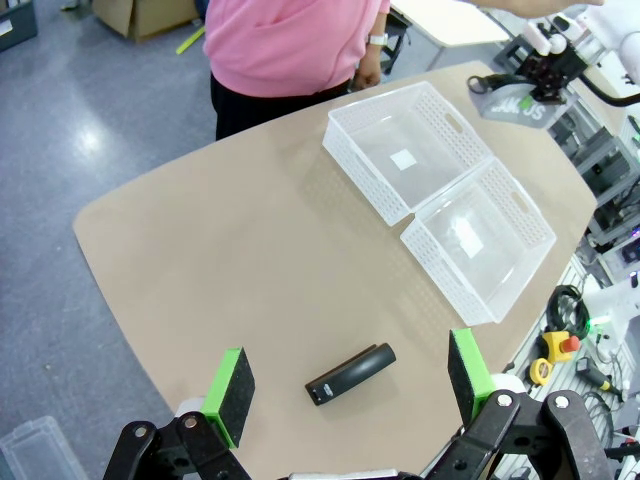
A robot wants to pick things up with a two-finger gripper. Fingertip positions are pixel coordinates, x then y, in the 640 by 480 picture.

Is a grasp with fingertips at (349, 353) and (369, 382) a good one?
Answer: Yes

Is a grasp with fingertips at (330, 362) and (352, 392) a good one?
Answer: Yes

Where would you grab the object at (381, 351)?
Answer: [[339, 358], [356, 391]]

